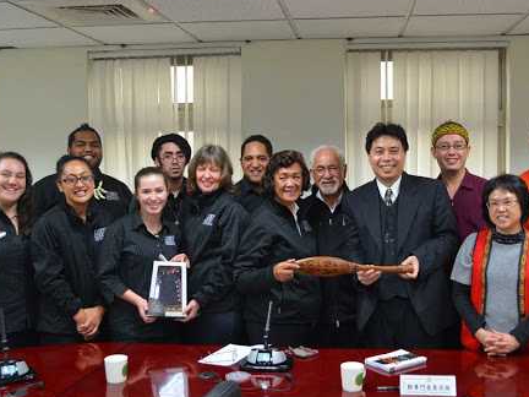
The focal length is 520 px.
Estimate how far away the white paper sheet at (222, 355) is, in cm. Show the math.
Edge pixels: (198, 362), (252, 346)
Physical span ~ 24.9 cm
Span in the image = sqrt((252 - 198)**2 + (362 - 346)**2) = 56 px
Depth = focal length * physical span / span in the image = 520 * 24.9 / 56 = 231.2 cm
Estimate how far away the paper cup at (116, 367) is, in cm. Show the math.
Edge pixels: (116, 354), (116, 384)
Physical span ~ 11.9 cm
Span in the image = 384 - 354 = 30 px
Depth = focal length * physical span / span in the image = 520 * 11.9 / 30 = 206.3 cm
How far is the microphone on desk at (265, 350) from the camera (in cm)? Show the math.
Edge pixels: (273, 301), (241, 369)
Physical span ~ 31.0 cm
Span in the image = sqrt((273 - 241)**2 + (369 - 301)**2) = 75 px
Depth = focal length * physical span / span in the image = 520 * 31.0 / 75 = 214.9 cm
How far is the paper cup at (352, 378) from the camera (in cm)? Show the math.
Edge pixels: (352, 361), (352, 392)
Physical span ~ 11.7 cm
Span in the image = 392 - 361 = 31 px
Depth = focal length * physical span / span in the image = 520 * 11.7 / 31 = 196.3 cm
